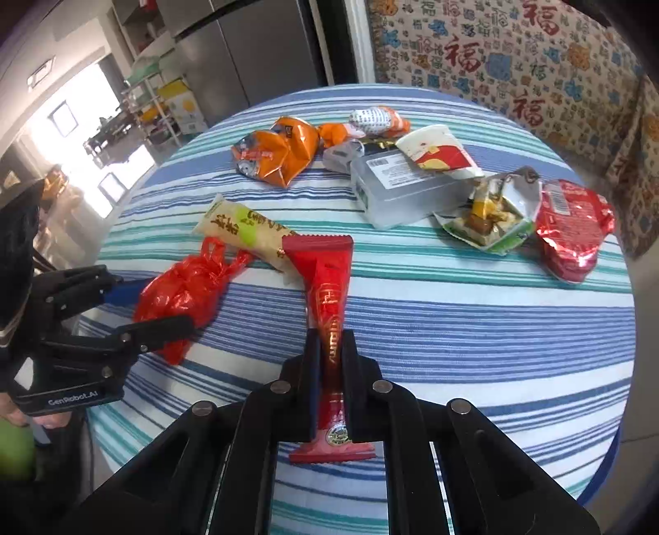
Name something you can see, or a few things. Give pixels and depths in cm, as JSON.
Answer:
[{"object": "long red snack packet", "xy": [325, 280], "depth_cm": 12.6}, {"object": "bag", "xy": [185, 284], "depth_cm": 14.9}]

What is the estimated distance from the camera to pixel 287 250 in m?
0.135

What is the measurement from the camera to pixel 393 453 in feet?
0.165

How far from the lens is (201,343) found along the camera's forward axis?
0.165m

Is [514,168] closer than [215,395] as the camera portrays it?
No

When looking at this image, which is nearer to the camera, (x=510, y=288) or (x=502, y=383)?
(x=502, y=383)

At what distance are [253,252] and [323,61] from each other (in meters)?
0.885

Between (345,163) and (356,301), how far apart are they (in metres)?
0.116

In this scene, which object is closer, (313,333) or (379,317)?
(313,333)

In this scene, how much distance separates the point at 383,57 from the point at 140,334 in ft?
3.136

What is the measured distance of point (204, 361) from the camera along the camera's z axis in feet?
0.518

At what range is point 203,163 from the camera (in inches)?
12.00

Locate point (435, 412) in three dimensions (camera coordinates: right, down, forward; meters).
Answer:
(0.035, 0.046, 0.068)

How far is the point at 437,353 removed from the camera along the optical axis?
13.7cm

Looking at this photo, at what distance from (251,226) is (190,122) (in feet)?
5.888

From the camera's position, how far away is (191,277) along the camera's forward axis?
0.500 feet

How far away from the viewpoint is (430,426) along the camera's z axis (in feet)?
0.209

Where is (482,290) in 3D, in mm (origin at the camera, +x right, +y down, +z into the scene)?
(107, 13, 150)
